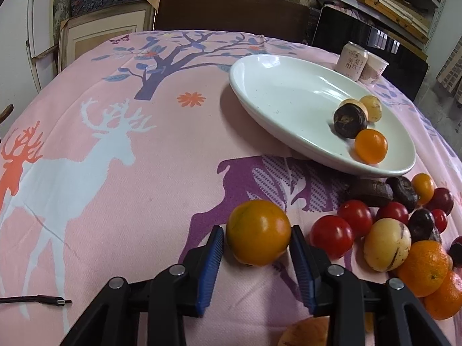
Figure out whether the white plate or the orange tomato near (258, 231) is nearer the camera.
Out of the orange tomato near (258, 231) and the white plate, closest to the camera is the orange tomato.
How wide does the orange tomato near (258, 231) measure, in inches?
The orange tomato near (258, 231) is roughly 1.4 inches across.
